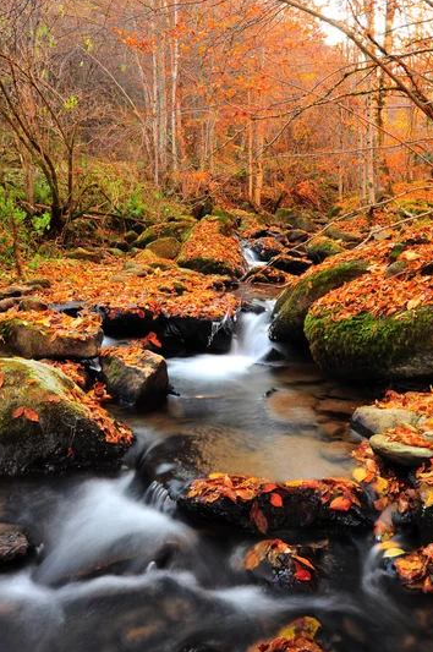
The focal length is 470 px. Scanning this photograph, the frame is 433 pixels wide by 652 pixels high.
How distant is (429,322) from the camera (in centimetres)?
523

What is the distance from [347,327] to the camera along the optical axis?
6.11m

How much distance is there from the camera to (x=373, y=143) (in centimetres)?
1549

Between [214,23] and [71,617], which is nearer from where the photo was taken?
[71,617]

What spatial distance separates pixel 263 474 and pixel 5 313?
15.6 feet

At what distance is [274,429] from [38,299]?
4966mm

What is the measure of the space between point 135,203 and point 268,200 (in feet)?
35.7

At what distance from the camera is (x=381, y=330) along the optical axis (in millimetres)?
5692

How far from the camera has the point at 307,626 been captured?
2950 millimetres

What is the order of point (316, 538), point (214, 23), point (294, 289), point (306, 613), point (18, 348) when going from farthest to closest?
point (294, 289)
point (18, 348)
point (214, 23)
point (316, 538)
point (306, 613)

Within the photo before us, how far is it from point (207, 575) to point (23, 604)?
4.24 feet

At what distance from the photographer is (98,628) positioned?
3066 mm

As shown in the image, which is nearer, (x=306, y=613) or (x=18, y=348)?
(x=306, y=613)

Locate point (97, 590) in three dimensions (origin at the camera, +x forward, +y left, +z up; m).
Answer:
(3.42, 0.87, -1.93)

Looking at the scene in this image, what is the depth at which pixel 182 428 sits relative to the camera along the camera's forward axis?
18.3 ft

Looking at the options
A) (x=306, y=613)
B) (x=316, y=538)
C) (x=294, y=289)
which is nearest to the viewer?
(x=306, y=613)

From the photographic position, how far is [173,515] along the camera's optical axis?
4.10 m

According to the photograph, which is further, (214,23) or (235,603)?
(214,23)

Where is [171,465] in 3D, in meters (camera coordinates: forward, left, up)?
(4.70, 0.45, -1.40)

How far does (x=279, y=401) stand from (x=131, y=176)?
39.4ft

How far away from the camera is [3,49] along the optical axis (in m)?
9.52

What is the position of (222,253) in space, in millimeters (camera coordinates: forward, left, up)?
(13346, -158, 2035)

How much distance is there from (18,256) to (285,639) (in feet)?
28.5
